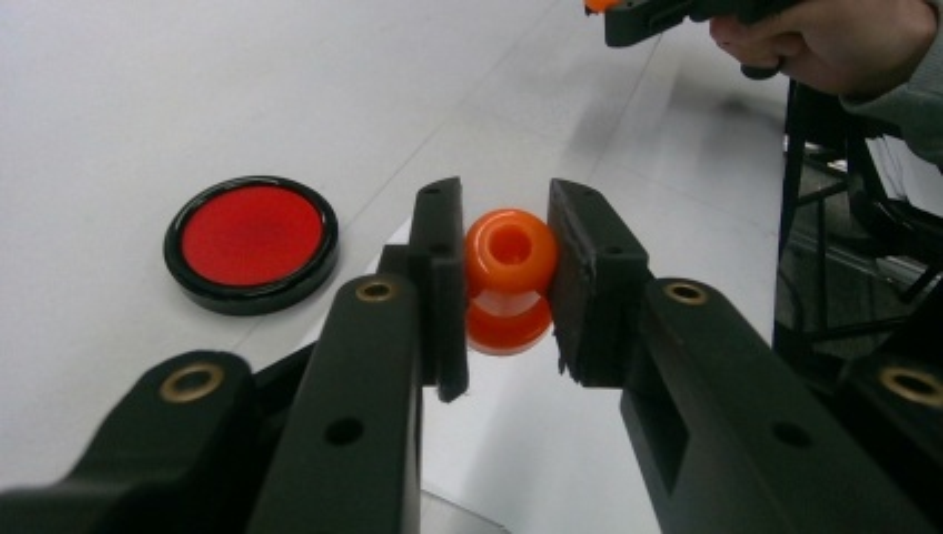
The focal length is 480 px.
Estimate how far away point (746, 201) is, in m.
0.283
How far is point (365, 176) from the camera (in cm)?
25.0
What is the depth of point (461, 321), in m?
0.079
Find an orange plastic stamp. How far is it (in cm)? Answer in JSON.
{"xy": [508, 239], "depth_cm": 9.8}
